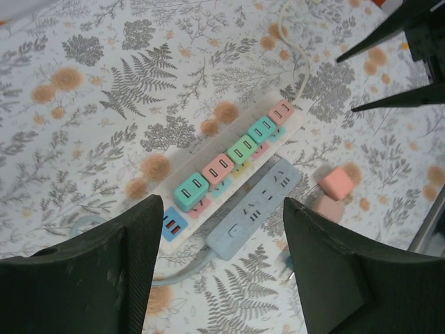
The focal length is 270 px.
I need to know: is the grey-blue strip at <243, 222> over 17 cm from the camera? Yes
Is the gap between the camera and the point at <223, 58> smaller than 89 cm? Yes
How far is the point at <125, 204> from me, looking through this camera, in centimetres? 37.9 cm
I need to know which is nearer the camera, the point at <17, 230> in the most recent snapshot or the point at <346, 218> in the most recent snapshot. The point at <17, 230> in the most recent snapshot
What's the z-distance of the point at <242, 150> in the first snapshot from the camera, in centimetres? 35.4 cm
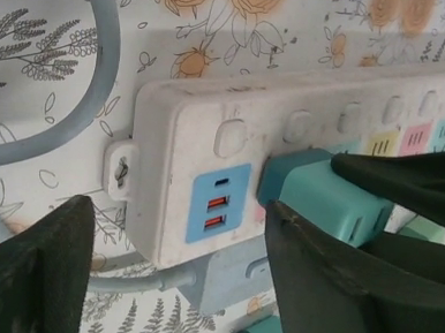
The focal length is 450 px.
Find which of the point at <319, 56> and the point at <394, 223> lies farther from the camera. The point at <394, 223>
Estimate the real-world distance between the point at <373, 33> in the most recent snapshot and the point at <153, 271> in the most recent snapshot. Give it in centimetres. 19.2 cm
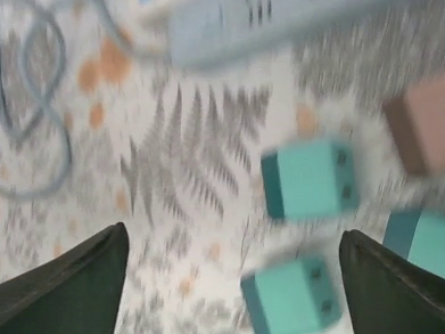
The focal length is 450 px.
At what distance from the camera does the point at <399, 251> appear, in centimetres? 20.1 cm
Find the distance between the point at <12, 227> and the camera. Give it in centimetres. 50.6 cm
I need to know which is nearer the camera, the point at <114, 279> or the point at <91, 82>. The point at <114, 279>
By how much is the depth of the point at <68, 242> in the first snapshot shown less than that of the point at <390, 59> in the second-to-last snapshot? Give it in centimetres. 22.1 cm
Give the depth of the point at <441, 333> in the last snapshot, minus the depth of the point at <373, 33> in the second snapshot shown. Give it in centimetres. -20.8 cm
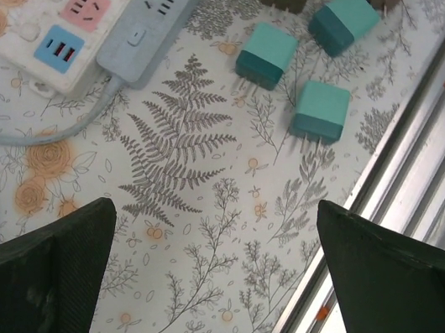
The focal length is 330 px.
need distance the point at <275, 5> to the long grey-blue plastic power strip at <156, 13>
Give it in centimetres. 11.2 cm
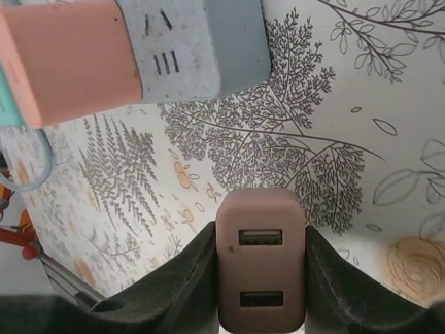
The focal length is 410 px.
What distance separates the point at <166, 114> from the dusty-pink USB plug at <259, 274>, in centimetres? 12.9 cm
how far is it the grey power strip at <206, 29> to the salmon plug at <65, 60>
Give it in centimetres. 5.7 cm
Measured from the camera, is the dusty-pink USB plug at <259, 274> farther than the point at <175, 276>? Yes
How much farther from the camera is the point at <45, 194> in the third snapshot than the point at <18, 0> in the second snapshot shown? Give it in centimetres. 32.0 cm
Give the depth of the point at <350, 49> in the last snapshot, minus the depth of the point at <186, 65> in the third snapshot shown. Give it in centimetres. -17.1 cm
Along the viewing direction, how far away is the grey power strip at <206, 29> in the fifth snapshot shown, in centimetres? 13.0 cm
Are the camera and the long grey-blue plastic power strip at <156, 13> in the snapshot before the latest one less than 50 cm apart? Yes
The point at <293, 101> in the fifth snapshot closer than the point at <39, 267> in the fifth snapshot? Yes
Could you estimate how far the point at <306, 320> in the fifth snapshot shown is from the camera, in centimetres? 12.9 cm
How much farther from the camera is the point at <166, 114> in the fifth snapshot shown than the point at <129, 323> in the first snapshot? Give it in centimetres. 12.6 cm
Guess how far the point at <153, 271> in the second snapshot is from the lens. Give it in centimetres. 23.9 cm
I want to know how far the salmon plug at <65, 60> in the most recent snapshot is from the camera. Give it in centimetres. 15.4 cm
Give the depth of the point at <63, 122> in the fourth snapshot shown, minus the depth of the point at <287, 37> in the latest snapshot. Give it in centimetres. 16.2 cm
